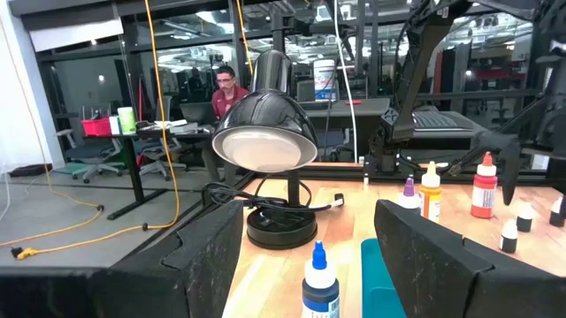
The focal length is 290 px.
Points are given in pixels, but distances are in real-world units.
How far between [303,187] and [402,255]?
65.5 cm

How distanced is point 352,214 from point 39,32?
484.7cm

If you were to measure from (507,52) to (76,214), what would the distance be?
14.441ft

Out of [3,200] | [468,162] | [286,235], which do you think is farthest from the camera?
[3,200]

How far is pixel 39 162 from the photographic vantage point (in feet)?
12.435

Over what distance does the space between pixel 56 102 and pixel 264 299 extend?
15.727 feet

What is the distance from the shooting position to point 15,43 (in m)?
3.480

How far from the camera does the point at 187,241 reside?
70 mm

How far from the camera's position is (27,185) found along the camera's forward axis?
3720 millimetres

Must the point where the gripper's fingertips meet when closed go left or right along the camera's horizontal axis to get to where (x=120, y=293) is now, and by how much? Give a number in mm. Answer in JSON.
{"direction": "left", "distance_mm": 33}

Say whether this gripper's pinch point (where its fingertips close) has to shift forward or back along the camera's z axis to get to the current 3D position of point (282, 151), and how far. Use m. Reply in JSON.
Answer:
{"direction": "forward", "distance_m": 0.245}

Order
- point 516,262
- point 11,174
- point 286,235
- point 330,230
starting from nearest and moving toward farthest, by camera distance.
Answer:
point 516,262 → point 286,235 → point 330,230 → point 11,174

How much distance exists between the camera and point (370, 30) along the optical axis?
264.7cm

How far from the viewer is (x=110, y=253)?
2.024 metres

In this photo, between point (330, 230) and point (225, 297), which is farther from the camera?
point (330, 230)

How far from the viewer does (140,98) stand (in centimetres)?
371.6

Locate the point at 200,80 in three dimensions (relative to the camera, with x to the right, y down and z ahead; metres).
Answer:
(-1.118, -1.065, 3.749)

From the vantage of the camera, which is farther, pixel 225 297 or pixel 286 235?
pixel 286 235

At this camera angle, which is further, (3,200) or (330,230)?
(3,200)

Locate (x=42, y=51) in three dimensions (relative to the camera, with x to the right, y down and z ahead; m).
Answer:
(-3.185, -1.449, 3.719)

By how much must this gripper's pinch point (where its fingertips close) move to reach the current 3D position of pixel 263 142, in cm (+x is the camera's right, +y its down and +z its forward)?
(-3.6, -4.2, 23.1)

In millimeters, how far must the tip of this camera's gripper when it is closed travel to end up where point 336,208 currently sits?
515

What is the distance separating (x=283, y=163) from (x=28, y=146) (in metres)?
4.740

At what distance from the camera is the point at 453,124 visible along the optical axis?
1052 mm

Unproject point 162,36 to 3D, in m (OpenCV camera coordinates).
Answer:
(-1.593, -1.621, 3.675)

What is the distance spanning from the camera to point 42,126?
12.204ft

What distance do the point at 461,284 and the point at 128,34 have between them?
4.437 m
